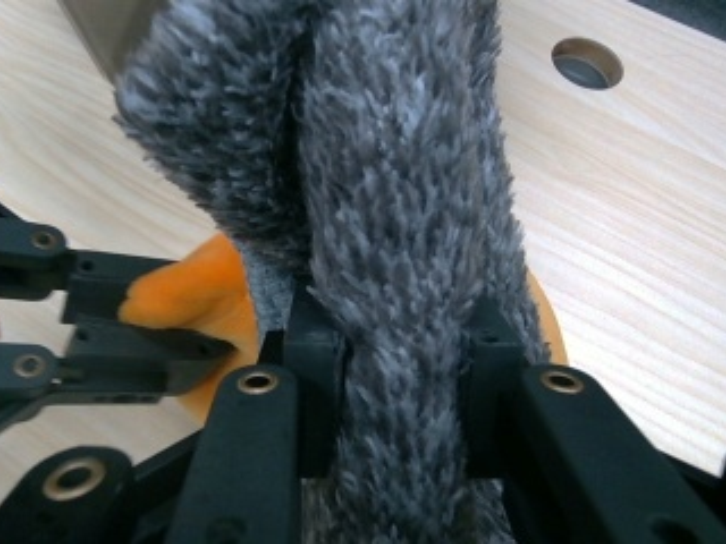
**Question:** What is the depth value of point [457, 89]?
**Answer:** Roughly 7.1 centimeters from the viewpoint.

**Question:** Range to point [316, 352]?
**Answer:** 7.3 centimeters from the camera.

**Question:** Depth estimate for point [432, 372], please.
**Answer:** About 7.5 centimeters from the camera.

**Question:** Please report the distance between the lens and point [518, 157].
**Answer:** Estimated at 30.1 centimeters.

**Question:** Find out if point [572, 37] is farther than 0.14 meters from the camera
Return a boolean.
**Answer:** true

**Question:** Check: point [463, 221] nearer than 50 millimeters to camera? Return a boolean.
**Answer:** false

